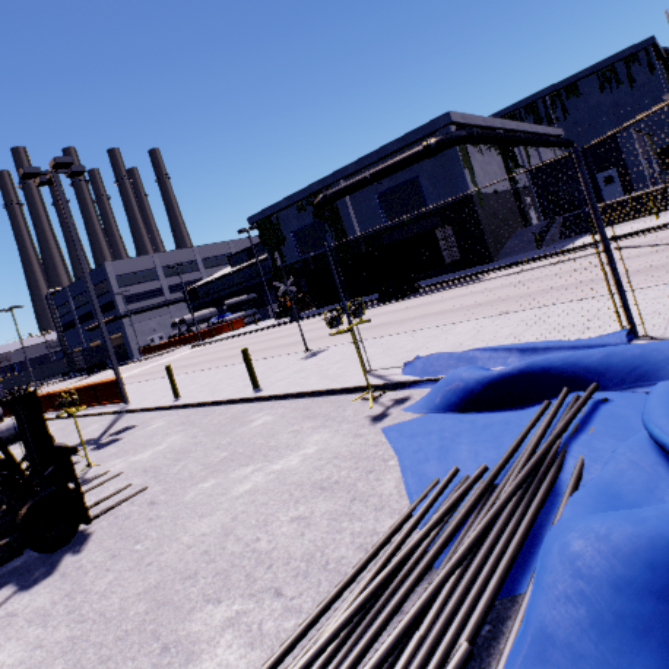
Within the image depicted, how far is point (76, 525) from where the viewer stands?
6.73 metres

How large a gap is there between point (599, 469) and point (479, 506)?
1057 millimetres

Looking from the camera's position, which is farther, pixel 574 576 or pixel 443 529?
pixel 443 529

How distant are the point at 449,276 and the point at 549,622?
1222 inches

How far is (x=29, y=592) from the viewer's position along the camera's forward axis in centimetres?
555

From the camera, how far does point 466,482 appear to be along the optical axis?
4.63 m

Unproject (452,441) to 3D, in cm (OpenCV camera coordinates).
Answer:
(141, 128, 604)

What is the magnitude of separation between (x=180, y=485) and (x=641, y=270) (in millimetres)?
14068

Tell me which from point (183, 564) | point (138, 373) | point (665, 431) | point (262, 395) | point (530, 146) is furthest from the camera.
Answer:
point (530, 146)

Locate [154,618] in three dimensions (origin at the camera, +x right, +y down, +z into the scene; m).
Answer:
(-1.65, 2.53, 4.37)

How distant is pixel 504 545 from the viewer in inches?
147

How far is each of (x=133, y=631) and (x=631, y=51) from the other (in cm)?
6233

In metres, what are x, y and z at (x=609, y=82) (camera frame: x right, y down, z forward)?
(29.32, -27.22, 50.16)

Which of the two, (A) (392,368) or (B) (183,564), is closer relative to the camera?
(B) (183,564)

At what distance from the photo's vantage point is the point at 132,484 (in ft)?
27.0

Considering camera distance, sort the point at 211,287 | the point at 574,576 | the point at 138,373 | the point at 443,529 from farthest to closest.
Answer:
1. the point at 211,287
2. the point at 138,373
3. the point at 443,529
4. the point at 574,576

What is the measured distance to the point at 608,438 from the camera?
4766mm

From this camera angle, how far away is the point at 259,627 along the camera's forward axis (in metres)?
3.87

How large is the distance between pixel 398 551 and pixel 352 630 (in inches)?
32.0

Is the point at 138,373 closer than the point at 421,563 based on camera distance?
No

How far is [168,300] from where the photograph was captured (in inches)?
2837

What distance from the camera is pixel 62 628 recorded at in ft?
15.2

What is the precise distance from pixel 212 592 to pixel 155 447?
679cm
